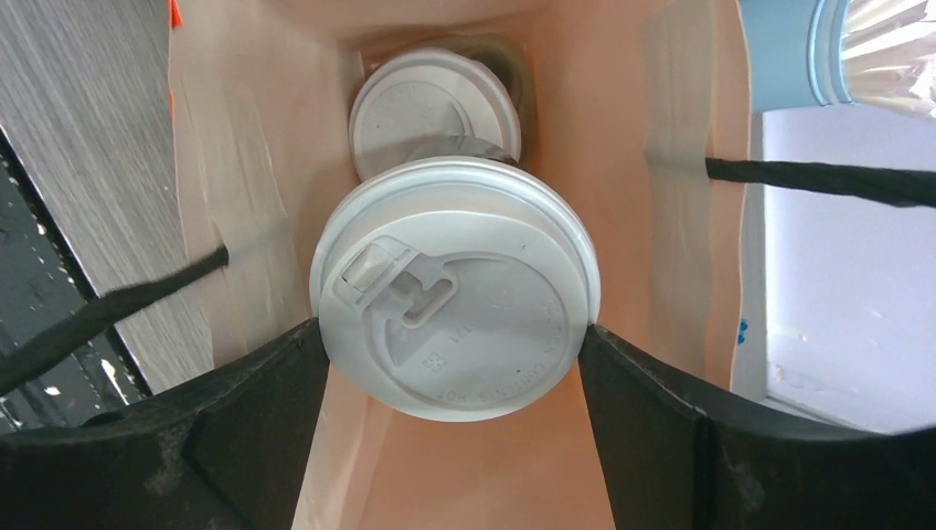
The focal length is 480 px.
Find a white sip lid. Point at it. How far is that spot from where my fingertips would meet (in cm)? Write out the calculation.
Where the fingertips would meet: at (452, 329), depth ≈ 14.9 cm
White sip lid: at (456, 284), depth ≈ 13.1 cm
Forward = object depth - fingertip depth = 13.1 - 14.9 = -1.8 cm
Right of the fingertips ≈ 0.1 cm
Down from the fingertips ≈ -1.4 cm
Distance = sqrt(forward^2 + right^2 + down^2) = sqrt((-1.8)^2 + 0.1^2 + (-1.4)^2) = 2.3 cm
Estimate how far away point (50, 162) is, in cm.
25.9
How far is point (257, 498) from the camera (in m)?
0.096
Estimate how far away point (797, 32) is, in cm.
38.3
